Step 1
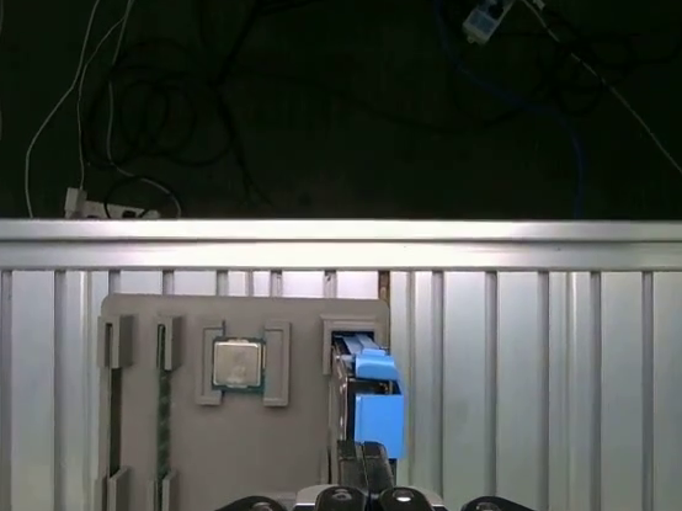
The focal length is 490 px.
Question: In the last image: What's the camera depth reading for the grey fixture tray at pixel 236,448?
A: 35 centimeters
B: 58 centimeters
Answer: A

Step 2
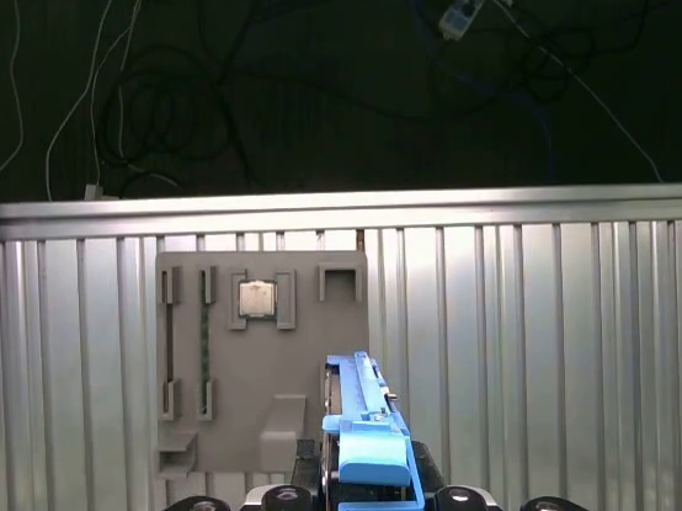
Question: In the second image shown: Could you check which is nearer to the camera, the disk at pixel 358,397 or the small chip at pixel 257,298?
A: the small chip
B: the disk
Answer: B

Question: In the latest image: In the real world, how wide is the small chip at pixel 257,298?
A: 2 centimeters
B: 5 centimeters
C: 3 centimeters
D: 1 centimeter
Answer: C

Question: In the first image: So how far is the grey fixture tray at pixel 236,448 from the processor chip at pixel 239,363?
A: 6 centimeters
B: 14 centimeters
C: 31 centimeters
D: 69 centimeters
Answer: A

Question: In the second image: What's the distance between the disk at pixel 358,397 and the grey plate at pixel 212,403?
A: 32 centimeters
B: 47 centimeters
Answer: A

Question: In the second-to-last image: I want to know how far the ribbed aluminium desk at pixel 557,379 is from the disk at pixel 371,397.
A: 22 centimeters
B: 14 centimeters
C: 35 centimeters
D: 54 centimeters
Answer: A

